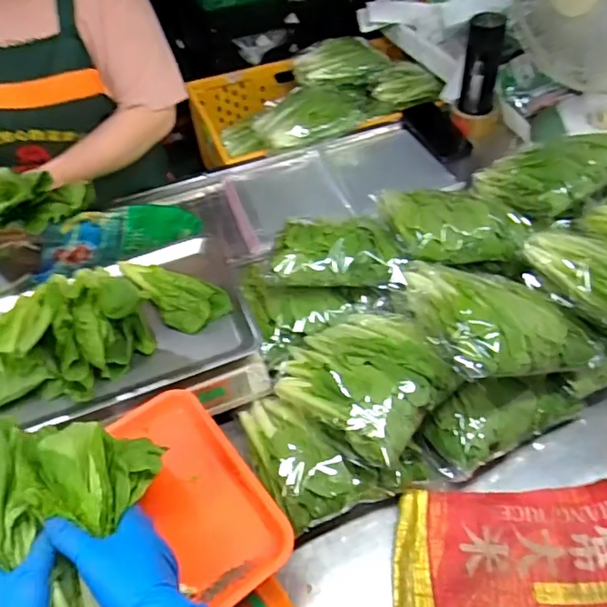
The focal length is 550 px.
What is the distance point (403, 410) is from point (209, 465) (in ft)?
0.707

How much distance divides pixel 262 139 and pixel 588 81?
2.232ft

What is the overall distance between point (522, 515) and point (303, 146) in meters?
0.827

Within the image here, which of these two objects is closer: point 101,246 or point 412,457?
point 412,457

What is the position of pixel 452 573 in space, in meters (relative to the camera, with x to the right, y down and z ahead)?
(0.160, 0.291, 0.590)

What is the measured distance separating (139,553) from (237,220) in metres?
0.701

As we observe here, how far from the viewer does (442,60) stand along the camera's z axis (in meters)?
1.393

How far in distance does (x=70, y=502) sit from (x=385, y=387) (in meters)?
0.334

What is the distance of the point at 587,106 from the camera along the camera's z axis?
3.578ft

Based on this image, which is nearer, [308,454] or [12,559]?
[12,559]

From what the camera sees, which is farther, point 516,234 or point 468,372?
point 516,234

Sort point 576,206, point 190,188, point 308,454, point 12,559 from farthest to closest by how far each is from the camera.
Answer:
point 190,188 → point 576,206 → point 308,454 → point 12,559

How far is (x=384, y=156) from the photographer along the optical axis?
1148 mm

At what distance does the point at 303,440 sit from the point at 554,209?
1.584 feet

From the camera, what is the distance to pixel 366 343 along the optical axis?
0.674m

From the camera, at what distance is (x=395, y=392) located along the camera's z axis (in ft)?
1.985

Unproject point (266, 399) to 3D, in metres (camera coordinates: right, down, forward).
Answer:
(-0.048, 0.125, 0.717)

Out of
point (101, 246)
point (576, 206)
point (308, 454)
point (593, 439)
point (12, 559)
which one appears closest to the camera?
point (12, 559)

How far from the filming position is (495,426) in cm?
63.4

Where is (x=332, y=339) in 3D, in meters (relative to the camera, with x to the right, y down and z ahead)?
(0.037, 0.047, 0.710)

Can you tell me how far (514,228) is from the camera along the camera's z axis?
77.3cm

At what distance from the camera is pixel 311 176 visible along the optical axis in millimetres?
1113

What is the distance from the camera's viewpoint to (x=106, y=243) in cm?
102.4
